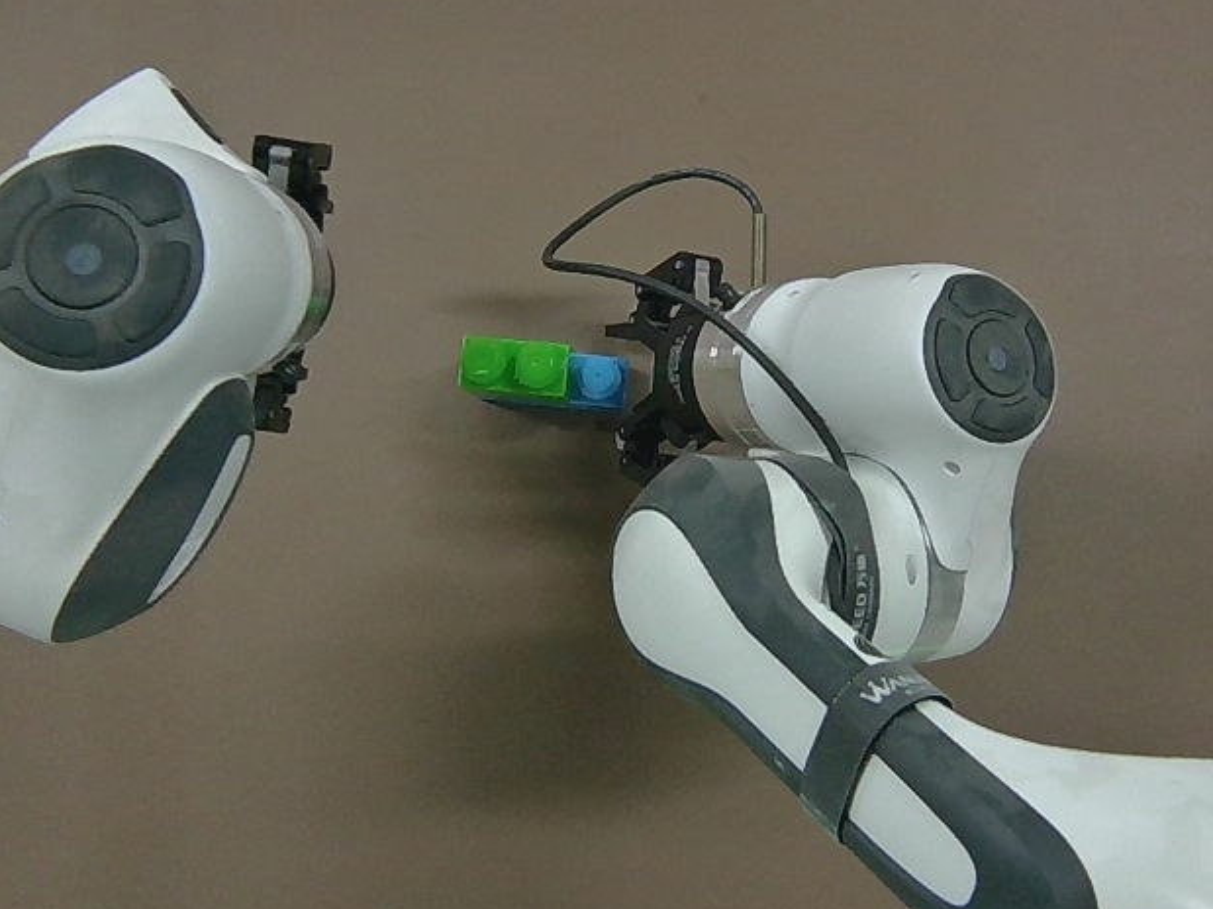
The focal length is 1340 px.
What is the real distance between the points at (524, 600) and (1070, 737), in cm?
35.3
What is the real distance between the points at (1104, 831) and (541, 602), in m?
0.48
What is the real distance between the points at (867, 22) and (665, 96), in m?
0.14
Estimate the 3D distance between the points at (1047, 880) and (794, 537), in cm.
16.3
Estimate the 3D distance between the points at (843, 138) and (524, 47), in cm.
21.8
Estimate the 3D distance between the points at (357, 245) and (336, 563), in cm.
20.5
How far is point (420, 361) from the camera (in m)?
0.86
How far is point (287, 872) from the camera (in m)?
0.82
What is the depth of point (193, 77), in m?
0.88
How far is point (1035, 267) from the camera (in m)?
0.87
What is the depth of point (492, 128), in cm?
87.8
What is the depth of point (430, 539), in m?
0.85
